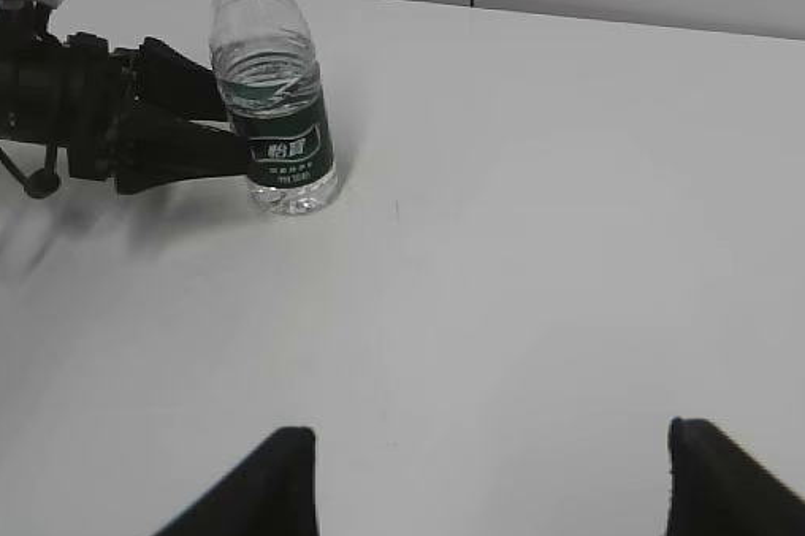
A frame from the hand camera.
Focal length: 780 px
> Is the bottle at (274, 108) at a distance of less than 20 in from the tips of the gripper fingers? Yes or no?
yes
